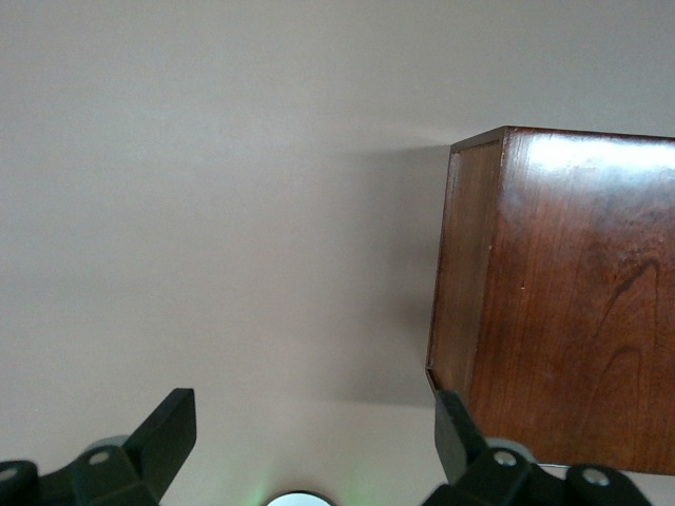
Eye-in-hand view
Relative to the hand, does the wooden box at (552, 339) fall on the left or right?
Pretty sure it's right.
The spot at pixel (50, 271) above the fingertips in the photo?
Yes.
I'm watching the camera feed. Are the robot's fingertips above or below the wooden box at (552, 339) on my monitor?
The robot's fingertips appear below the wooden box at (552, 339) in the image.
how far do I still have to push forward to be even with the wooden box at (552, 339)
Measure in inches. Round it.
It's 9 inches.
